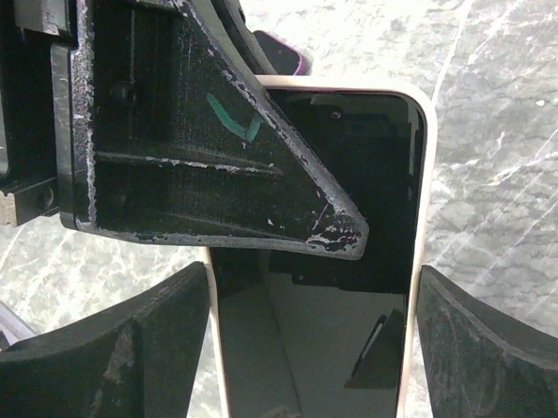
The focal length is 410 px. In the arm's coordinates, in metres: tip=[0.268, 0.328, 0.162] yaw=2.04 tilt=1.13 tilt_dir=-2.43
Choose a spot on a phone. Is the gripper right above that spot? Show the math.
Phone: at (314, 313)
Where the gripper would land: (313, 273)
Error right in the image ≈ -0.001 m
Error up in the image ≈ -0.015 m
Image right, in the arm's axes = (cos(yaw), sin(yaw)) = (cos(2.04), sin(2.04)) = (-0.452, 0.892)
Image up, in the arm's axes = (-sin(yaw), cos(yaw)) = (-0.892, -0.452)
Move = error right × image right + error up × image up = -0.001 × (-0.452, 0.892) + (-0.015) × (-0.892, -0.452) = (0.014, 0.006) m
Goal = tip + move = (0.268, 0.328) + (0.014, 0.006) = (0.282, 0.334) m
Distance to move = √(0.014² + 0.006²) = 0.015 m
Lined up (within 0.02 m)? 0.015 < 0.02, so yes
